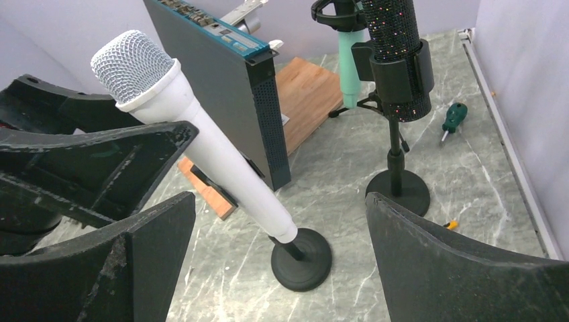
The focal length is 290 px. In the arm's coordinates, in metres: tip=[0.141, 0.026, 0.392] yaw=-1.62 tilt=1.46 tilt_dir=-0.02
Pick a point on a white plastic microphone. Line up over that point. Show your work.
White plastic microphone: pixel (137, 72)
Where the gripper would land: (363, 300)
Gap right in the picture ≈ -0.077 m
Gap up in the picture ≈ 0.073 m
Picture right, in the arm's axes = (cos(yaw), sin(yaw)) = (cos(-1.62), sin(-1.62)) = (-0.049, -0.999)
Picture up, in the arm's axes = (-sin(yaw), cos(yaw)) = (0.999, -0.049)
Move = gap right · picture right + gap up · picture up = -0.077 · (-0.049, -0.999) + 0.073 · (0.999, -0.049) = (0.077, 0.073) m
Target = tip + move = (0.141, 0.026) + (0.077, 0.073) = (0.218, 0.099) m
Length of the move = √(0.077² + 0.073²) = 0.106 m
Already lined up (within 0.02 m)? 0.106 ≥ 0.02, so no
